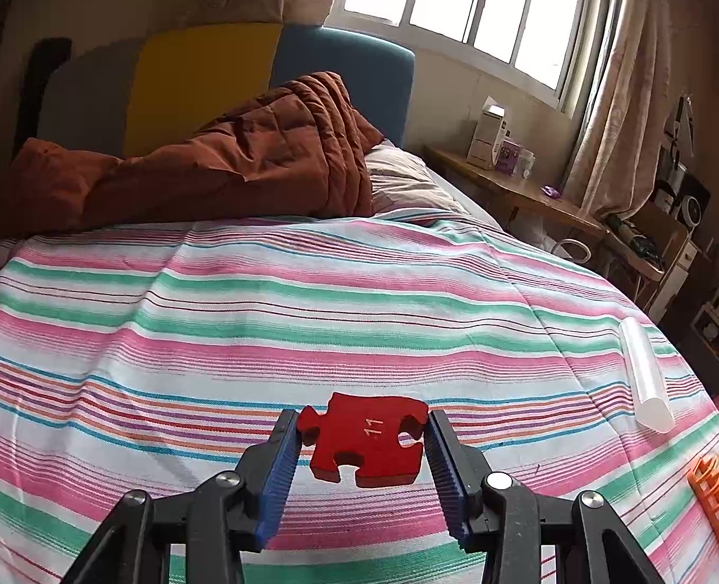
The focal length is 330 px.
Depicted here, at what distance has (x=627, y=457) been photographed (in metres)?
0.15

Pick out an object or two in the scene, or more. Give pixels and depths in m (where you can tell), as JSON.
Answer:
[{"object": "brown quilt", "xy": [216, 162], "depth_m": 0.284}, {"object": "white tube", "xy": [643, 374]}, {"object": "wooden side table", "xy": [518, 194], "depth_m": 0.720}]

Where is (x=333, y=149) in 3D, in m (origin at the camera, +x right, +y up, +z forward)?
(-0.031, 0.171, 0.364)

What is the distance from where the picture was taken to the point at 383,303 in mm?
238

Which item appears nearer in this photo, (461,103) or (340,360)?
(340,360)

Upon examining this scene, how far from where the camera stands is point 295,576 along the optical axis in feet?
0.27

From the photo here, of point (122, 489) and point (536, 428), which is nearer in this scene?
point (122, 489)

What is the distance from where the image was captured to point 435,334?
22.2cm

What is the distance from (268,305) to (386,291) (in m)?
0.09

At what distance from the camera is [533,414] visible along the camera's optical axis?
0.17 meters

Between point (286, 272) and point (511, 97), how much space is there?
1350 millimetres

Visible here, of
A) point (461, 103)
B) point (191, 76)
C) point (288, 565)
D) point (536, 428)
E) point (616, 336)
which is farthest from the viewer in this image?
point (461, 103)

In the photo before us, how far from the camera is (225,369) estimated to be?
159 mm

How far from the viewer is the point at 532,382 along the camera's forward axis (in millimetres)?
200

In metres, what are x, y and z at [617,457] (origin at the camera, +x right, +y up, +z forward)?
(0.180, -0.107, 0.149)

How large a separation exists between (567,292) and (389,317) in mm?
265

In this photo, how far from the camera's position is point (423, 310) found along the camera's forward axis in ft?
0.78

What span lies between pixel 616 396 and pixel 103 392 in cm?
36.0
